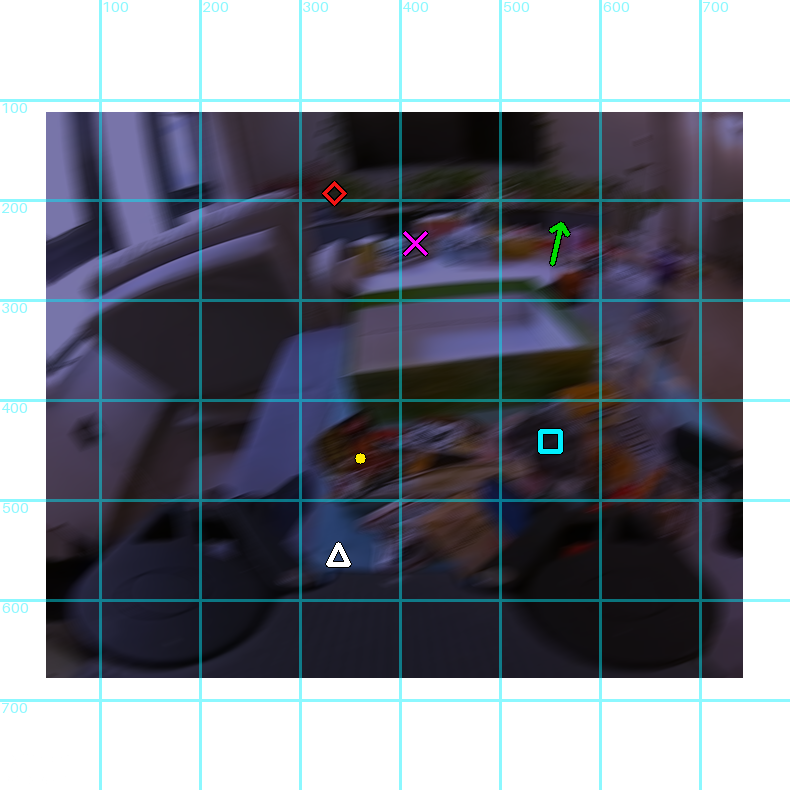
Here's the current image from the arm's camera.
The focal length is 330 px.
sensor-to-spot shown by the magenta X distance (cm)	108.0
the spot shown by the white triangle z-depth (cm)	24.6
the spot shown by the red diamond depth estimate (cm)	205.7
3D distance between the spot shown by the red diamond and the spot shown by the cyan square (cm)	239.8
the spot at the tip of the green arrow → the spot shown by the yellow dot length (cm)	270.3
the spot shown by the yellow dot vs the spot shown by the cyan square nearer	spot shown by the cyan square
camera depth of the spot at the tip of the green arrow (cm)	216.2
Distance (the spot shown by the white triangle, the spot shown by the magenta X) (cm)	106.8
